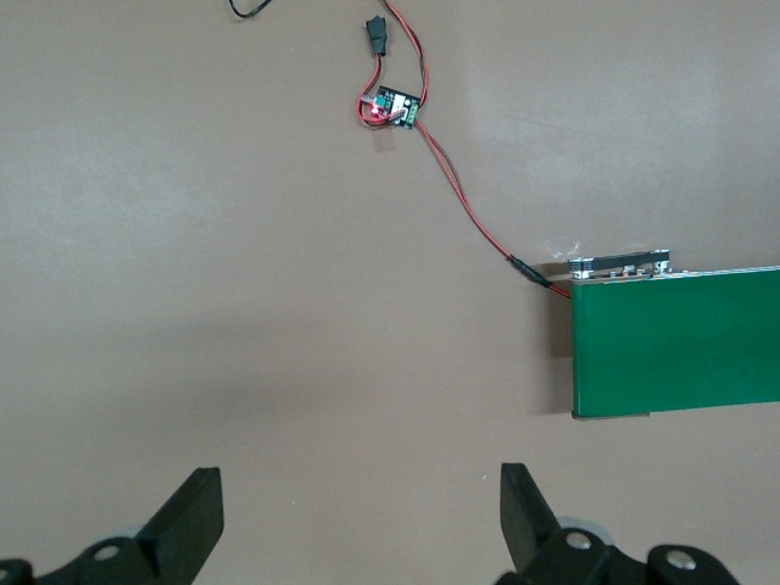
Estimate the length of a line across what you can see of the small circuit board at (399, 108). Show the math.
Real size ≈ 4.9 cm
Opposite edges: (375, 100), (416, 114)
Size in the image = √((416 − 375)² + (114 − 100)²) = 43 px
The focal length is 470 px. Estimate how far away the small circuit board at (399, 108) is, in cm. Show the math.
Depth = focal length × real size / size in the image = 470 × 4.9 / 43 = 53.6 cm
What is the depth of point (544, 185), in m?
0.547
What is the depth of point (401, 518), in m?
0.612
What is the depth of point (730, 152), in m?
0.540
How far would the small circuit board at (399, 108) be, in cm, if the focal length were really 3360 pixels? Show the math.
Depth = focal length × real size / size in the image = 3360 × 4.9 / 43 = 382.9 cm
